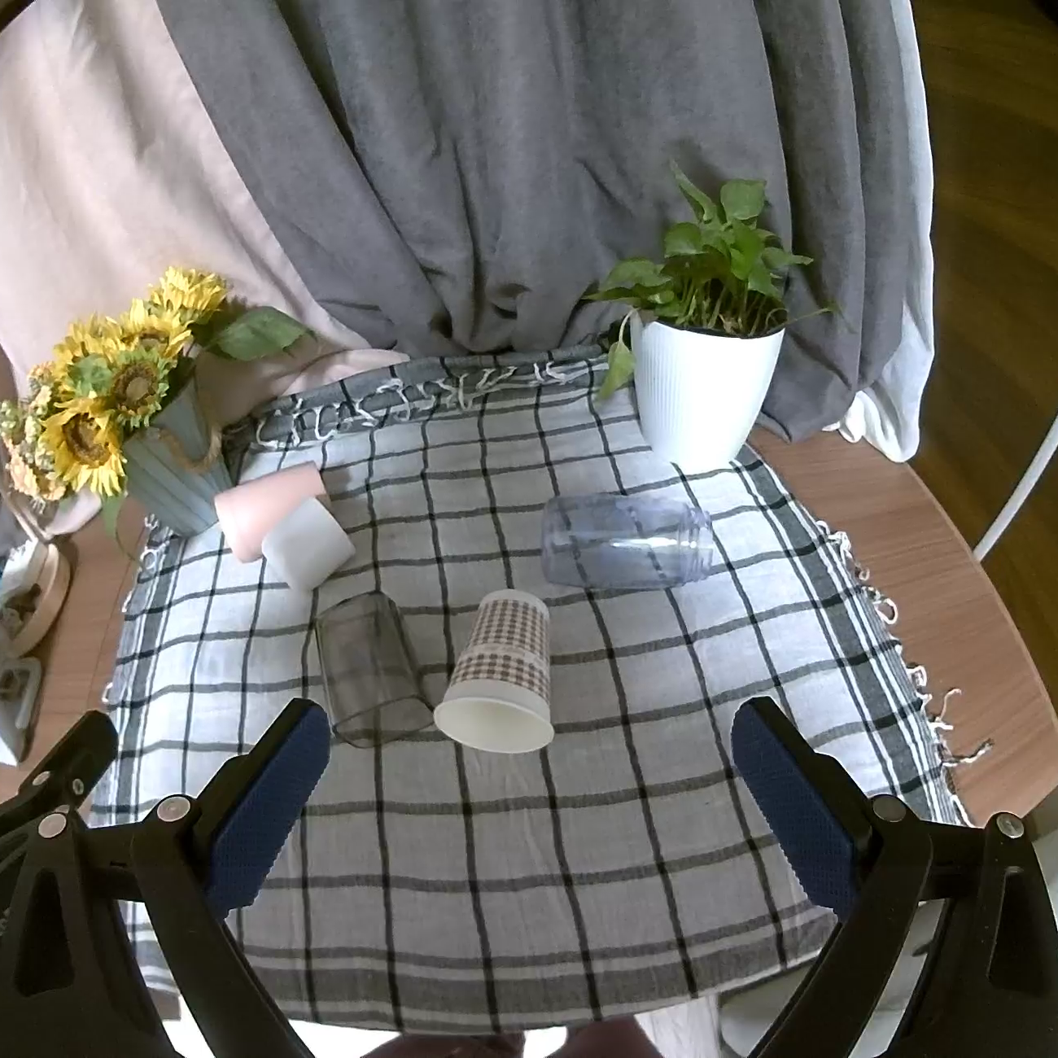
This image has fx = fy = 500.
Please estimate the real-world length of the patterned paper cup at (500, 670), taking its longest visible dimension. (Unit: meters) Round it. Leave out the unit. 0.11
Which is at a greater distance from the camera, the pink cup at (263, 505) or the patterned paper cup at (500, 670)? pink cup
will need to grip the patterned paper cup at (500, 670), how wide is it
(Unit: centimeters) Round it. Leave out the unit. 6
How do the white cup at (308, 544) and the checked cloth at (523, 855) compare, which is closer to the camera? checked cloth
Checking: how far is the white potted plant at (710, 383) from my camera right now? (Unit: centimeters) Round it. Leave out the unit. 38
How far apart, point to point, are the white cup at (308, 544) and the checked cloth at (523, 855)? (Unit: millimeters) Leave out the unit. 290
